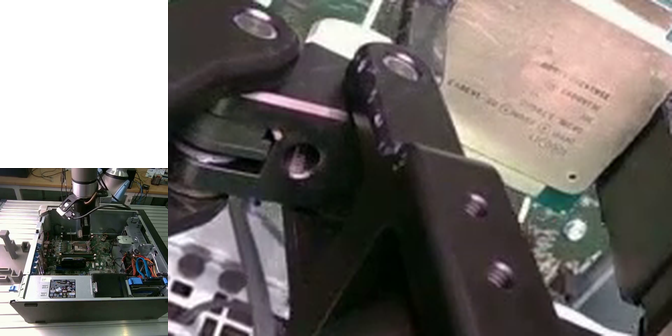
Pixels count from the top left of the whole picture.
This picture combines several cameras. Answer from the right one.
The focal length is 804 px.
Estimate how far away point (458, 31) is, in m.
0.141
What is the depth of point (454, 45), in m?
0.142
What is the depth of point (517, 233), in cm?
8.7
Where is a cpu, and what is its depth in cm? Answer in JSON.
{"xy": [559, 73], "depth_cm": 14.4}
